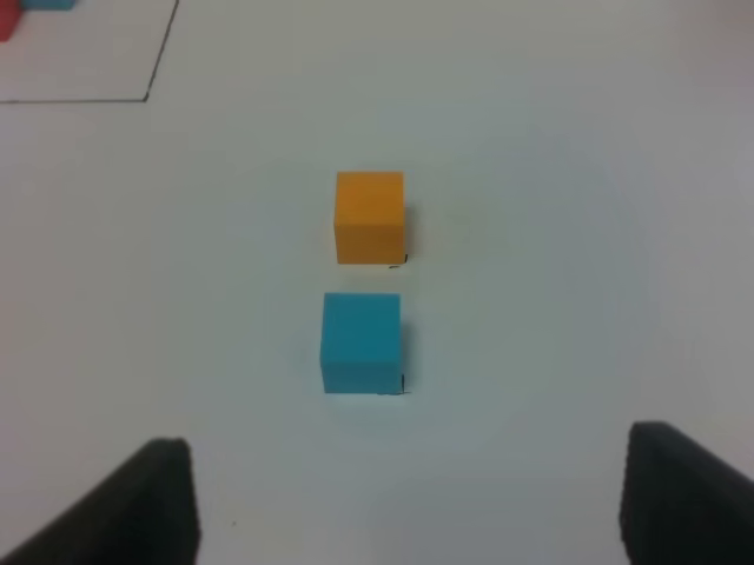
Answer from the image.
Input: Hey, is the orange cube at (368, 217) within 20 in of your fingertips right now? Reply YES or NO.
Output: YES
